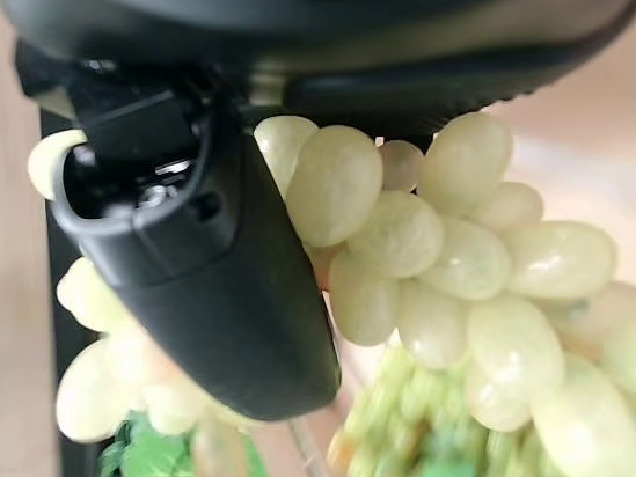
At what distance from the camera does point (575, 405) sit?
0.265 ft

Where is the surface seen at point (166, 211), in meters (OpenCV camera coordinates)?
(-0.022, -0.004, 0.049)

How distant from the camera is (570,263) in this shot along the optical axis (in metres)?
0.084

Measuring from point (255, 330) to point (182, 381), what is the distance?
3.5 cm

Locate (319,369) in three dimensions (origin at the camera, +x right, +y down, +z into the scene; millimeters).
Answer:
(0, 31, 81)

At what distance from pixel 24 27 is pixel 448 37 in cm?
5.8

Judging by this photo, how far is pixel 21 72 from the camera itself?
5.2 cm

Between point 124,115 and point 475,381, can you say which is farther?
point 475,381

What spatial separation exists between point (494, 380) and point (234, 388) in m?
0.061

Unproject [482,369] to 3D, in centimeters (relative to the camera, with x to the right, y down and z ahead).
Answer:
(4.0, 3.2, 8.7)

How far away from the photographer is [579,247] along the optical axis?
0.085 metres

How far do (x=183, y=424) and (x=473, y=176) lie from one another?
0.105 metres

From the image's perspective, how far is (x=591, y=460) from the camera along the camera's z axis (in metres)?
0.076

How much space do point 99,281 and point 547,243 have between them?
0.114m

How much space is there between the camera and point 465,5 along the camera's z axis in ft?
0.139

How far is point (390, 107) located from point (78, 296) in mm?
95

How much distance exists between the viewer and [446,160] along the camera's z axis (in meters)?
0.084

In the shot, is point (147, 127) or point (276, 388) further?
point (276, 388)

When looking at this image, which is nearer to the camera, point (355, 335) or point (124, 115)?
point (124, 115)

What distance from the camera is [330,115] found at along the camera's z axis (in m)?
0.068

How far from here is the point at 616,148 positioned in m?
0.214
